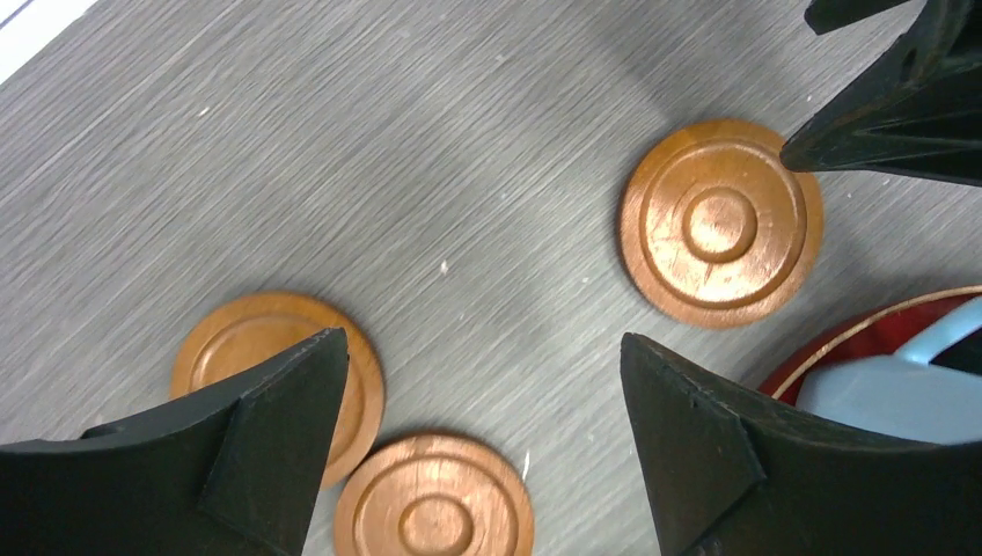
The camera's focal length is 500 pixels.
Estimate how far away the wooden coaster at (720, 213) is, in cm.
27.2
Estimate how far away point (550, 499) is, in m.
0.283
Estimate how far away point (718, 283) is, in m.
0.266
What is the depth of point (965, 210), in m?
0.277
